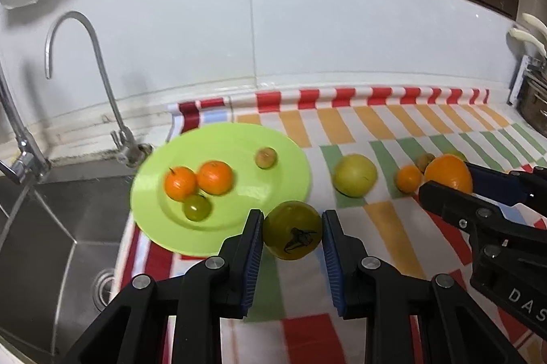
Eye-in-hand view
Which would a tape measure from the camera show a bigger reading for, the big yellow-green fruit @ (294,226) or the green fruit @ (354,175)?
the green fruit
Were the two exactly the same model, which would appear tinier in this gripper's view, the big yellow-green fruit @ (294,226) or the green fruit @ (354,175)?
the green fruit
